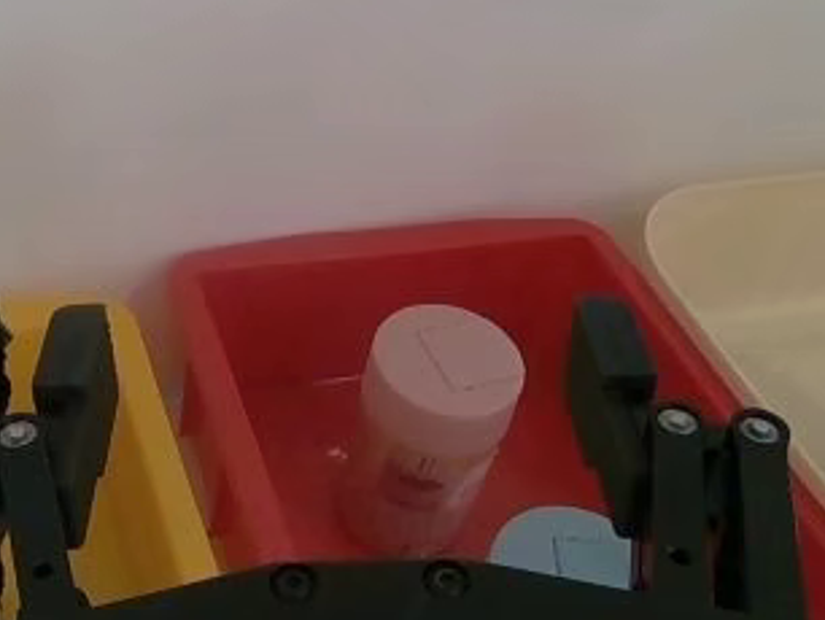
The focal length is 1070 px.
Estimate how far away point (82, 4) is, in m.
0.308
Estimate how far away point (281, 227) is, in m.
0.398
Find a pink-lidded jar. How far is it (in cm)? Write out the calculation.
Pixel: (440, 389)
Endpoints: (364, 412), (495, 455)
Apparent size = sqrt((495 - 364)^2 + (455 - 412)^2) = 138 px
Real size ≈ 4.5 cm
Depth = focal length * real size / apparent size = 1070 * 4.5 / 138 = 34.9 cm
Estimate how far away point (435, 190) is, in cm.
41.9
